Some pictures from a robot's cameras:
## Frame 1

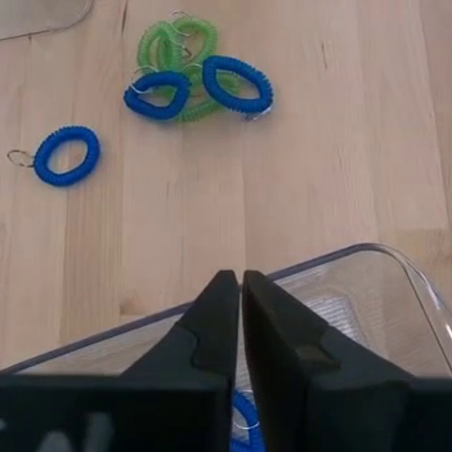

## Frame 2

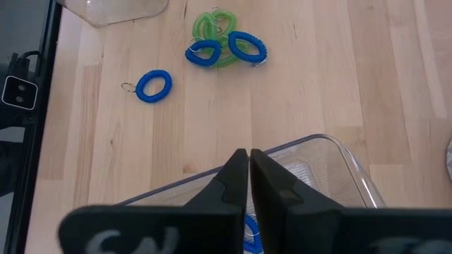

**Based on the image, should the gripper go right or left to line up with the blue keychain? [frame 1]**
left

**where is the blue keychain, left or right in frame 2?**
left

